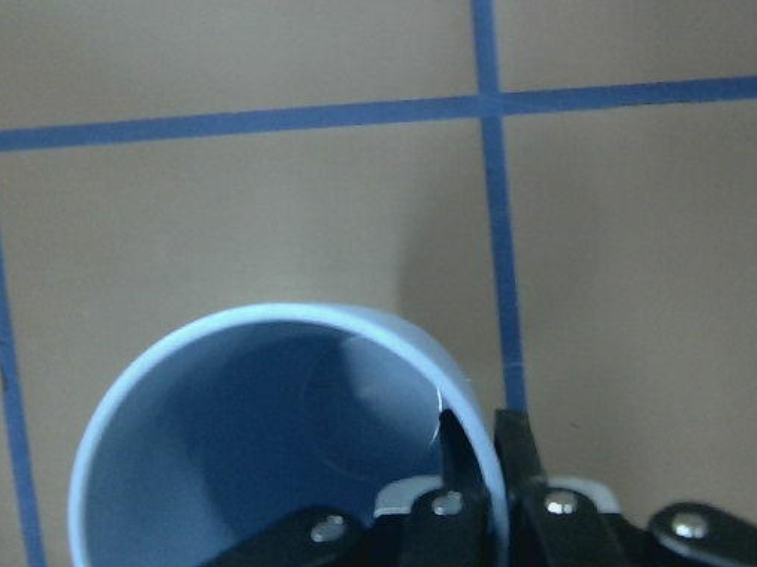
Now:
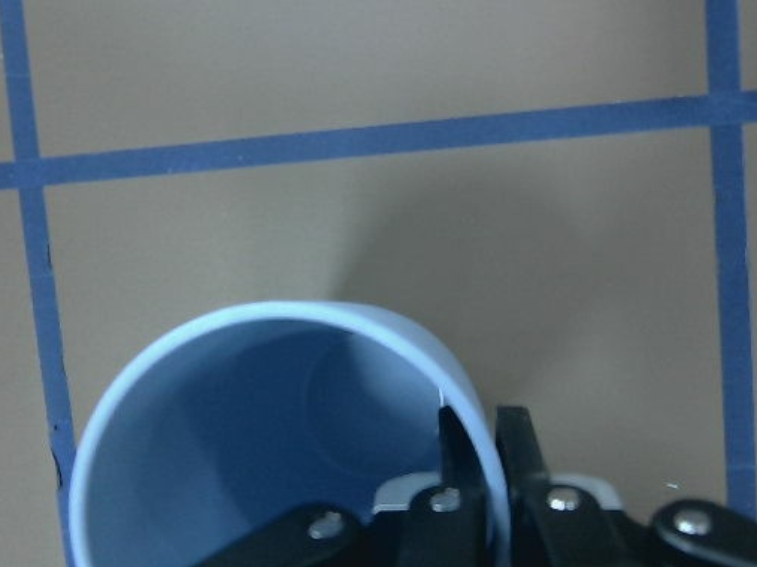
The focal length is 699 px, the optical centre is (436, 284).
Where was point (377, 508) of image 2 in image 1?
on the gripper
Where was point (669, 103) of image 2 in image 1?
[450, 100]
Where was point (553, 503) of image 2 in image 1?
on the gripper
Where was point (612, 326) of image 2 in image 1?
[413, 260]
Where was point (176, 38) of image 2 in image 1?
[95, 43]
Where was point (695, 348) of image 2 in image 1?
[471, 276]
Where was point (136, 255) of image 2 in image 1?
[61, 206]
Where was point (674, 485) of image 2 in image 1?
hidden
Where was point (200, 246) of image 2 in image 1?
[110, 200]
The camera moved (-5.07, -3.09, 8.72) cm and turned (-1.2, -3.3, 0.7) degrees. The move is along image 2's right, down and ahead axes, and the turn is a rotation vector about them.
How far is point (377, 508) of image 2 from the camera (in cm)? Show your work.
Same point in image 1: it moves with the camera, so can't triangulate
Depth by eye ~ 11.6 cm
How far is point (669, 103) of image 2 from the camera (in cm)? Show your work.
Same point in image 1: (450, 100)
Lens distortion: small
With the camera's turn undone = (450, 100) rotated by (1.2, 3.3, -0.7) degrees = (488, 83)
Shift in x = 488 - 669 = -181 px
Pixels from centre = 488 - 436 = 52 px
Depth = (focal length * move right - pixels from centre * move ahead) / shift = (699 * (-5.07) - 52 * 8.72) / (-181) = (-3543.93 - 453.44) / (-181) = -3997.37 / (-181) = 22.1 cm
